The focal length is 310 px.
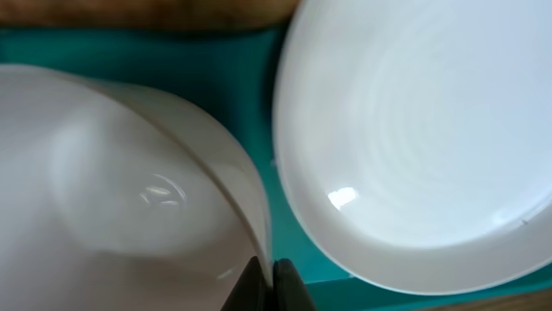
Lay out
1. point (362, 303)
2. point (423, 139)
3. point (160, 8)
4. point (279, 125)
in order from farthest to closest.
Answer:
point (362, 303) → point (423, 139) → point (279, 125) → point (160, 8)

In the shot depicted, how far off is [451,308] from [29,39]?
26.0cm

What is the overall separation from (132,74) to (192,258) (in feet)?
0.269

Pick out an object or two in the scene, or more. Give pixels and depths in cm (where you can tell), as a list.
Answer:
- small white bowl [106,199]: 12.9 cm
- blurred brown band [106,4]
- large round white plate [425,132]: 14.9 cm

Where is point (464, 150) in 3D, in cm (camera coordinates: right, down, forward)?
(9.3, -0.3, 15.5)

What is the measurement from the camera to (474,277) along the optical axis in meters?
0.165

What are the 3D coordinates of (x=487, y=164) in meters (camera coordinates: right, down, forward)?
(0.107, 0.005, 0.159)

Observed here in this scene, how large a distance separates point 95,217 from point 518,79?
200 mm

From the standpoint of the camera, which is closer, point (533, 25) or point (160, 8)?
point (160, 8)

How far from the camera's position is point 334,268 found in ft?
0.561

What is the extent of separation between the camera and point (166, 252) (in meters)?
0.138

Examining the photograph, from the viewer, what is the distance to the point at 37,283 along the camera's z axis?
11.7cm

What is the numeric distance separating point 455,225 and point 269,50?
0.135 m

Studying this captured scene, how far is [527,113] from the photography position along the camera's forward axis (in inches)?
5.99

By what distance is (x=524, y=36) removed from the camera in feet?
0.457

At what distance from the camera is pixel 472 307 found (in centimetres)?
19.8

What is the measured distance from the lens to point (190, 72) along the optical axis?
12.8 centimetres

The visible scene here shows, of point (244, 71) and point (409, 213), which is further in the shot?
point (409, 213)
